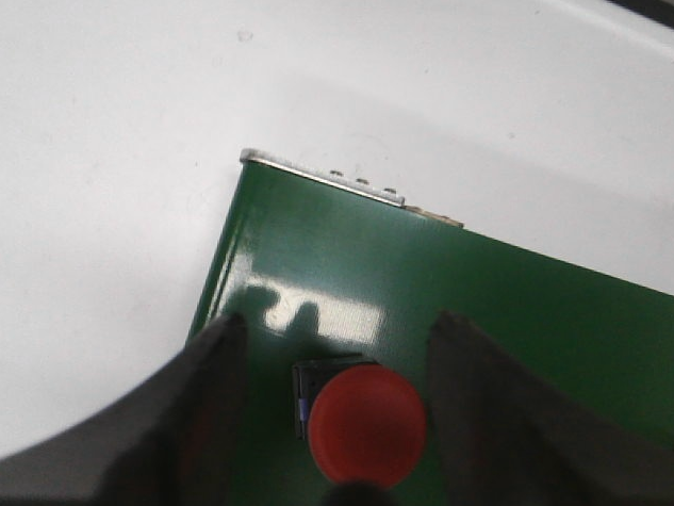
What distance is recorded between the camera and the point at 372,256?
0.246 m

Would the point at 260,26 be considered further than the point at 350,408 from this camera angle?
Yes

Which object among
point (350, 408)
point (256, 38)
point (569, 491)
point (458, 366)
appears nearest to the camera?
point (569, 491)

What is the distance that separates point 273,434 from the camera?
0.233 metres

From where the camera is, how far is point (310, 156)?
313 millimetres

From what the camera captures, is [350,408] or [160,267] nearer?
[350,408]

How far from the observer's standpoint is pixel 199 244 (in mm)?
299

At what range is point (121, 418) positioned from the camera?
7.8cm

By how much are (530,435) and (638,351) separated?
222 mm

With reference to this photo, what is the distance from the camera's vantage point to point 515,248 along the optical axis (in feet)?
0.839

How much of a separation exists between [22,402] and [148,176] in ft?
0.446

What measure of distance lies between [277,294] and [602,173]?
0.239m

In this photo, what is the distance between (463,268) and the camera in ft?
0.828

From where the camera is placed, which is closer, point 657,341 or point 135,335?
point 657,341

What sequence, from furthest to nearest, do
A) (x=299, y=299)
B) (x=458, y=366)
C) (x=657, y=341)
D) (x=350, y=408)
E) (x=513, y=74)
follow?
(x=513, y=74)
(x=657, y=341)
(x=299, y=299)
(x=350, y=408)
(x=458, y=366)

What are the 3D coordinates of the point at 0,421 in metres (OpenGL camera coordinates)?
(-0.175, -0.087, -0.279)

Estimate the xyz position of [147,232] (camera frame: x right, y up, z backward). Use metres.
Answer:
(-0.107, 0.011, -0.295)

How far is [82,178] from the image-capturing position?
0.293 meters

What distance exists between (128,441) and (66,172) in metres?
0.263

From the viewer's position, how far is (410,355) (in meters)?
0.246

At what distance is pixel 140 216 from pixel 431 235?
0.536 feet

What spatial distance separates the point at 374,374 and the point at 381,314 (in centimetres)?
7.1

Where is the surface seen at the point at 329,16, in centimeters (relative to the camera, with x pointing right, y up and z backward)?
(-0.5, 14.8, -32.3)
